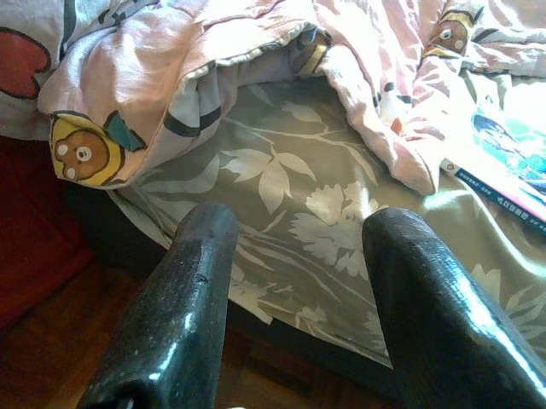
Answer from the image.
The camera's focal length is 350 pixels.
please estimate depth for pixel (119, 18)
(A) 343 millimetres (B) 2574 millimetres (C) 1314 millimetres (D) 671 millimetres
A
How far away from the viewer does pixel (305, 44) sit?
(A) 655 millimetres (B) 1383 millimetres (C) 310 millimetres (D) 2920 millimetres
C
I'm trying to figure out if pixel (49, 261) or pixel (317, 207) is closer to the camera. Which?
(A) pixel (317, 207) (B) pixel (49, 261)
A
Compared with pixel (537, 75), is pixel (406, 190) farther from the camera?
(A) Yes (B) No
B
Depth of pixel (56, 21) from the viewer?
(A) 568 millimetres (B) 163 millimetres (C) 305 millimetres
C
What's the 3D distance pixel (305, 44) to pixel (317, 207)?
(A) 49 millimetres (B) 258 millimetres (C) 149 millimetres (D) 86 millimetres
C
